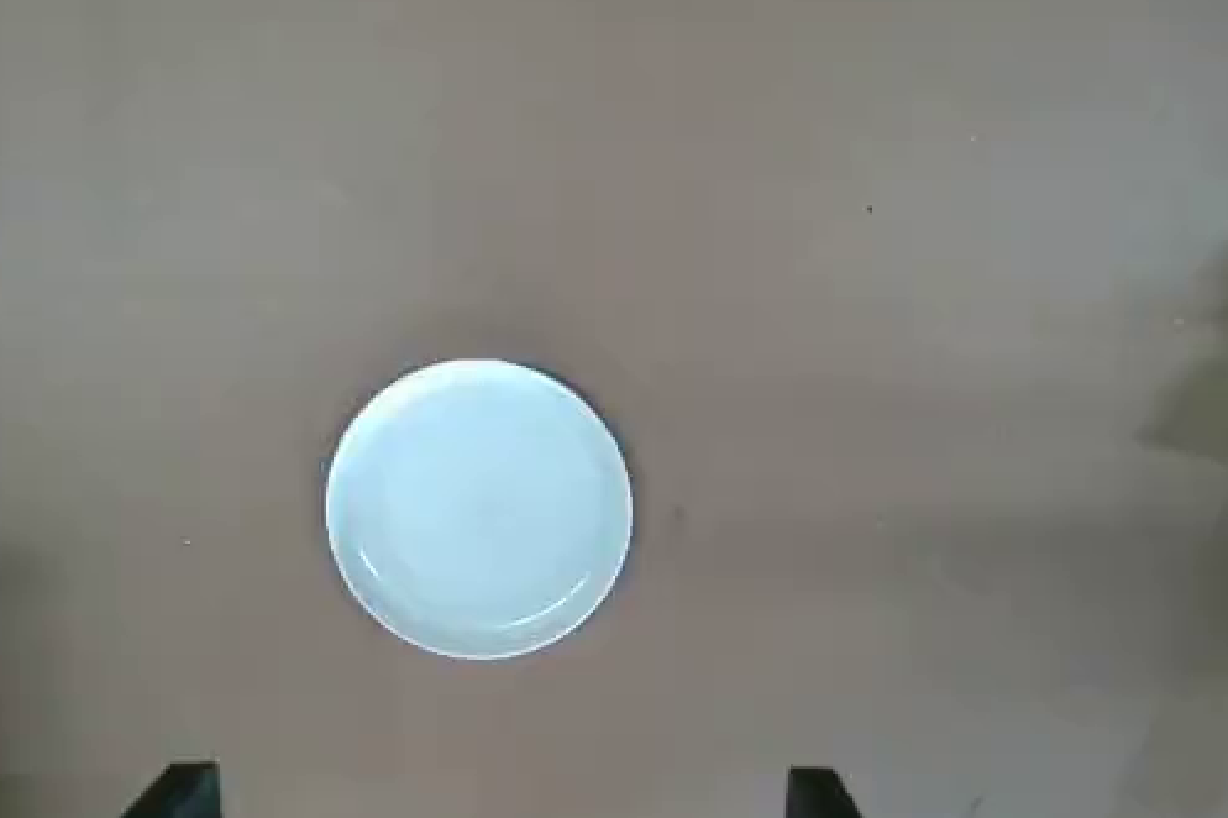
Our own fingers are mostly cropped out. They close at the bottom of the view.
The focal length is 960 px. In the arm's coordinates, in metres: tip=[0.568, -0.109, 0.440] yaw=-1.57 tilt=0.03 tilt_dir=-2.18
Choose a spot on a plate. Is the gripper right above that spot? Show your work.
Plate: at (475, 488)
Spot straight below the gripper: (542, 454)
Offset right in the image: about -0.041 m
Offset up in the image: about -0.020 m
Image right, in the arm's axes = (cos(yaw), sin(yaw)) = (cos(-1.57), sin(-1.57)) = (0.001, -1.000)
Image up, in the arm's axes = (-sin(yaw), cos(yaw)) = (1.000, 0.001)
Move = offset right * image right + offset up * image up = -0.041 * (0.001, -1.000) + (-0.020) * (1.000, 0.001) = (-0.020, 0.041) m
New position = tip + move = (0.568, -0.109) + (-0.020, 0.041) = (0.548, -0.068) m
Length of the move = sqrt((-0.020)^2 + 0.041^2) = 0.046 m
Lined up (within 0.02 m)? 0.046 >= 0.02, so no
